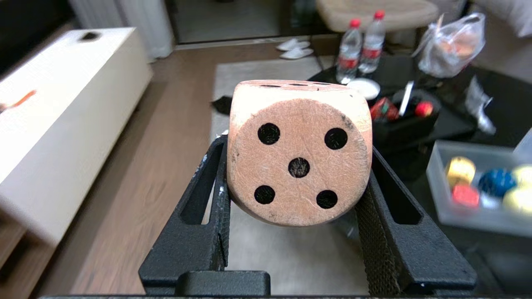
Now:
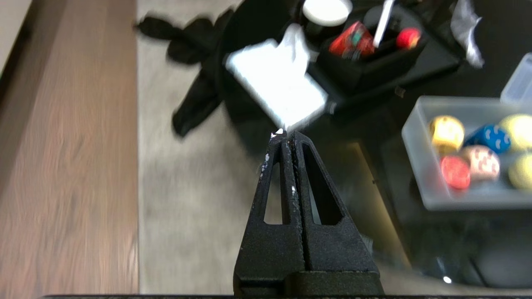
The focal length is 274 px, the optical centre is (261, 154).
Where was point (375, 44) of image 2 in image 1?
[401, 113]
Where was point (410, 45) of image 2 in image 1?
[426, 113]
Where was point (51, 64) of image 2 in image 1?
[149, 129]
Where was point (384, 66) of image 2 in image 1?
[406, 127]
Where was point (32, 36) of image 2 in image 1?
[139, 110]
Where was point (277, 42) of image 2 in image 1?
hidden
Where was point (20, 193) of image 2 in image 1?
[115, 220]
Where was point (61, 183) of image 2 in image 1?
[145, 215]
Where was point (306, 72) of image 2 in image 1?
hidden
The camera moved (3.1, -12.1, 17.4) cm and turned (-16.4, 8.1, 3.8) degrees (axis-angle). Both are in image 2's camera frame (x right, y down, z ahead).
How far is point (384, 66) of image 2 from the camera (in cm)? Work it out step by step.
Same point in image 1: (406, 127)
Lens distortion: small
Corrected for the turn = (406, 127) rotated by (16.4, -8.1, -3.8) degrees = (363, 39)
Parallax in y = 39 - 66 = -27 px
Pixels from centre = 39 - 154 = -115 px
Depth = (focal length * move down - pixels from centre * move ahead) / parallax = (274 * (-12.1) - (-115) * 17.4) / (-27) = (-3315.4 - (-2001)) / (-27) = -1314.4 / (-27) = 48.7 cm
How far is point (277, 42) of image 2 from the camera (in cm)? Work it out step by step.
Same point in image 1: hidden, so can't triangulate
Estimated depth ~ 60.5 cm
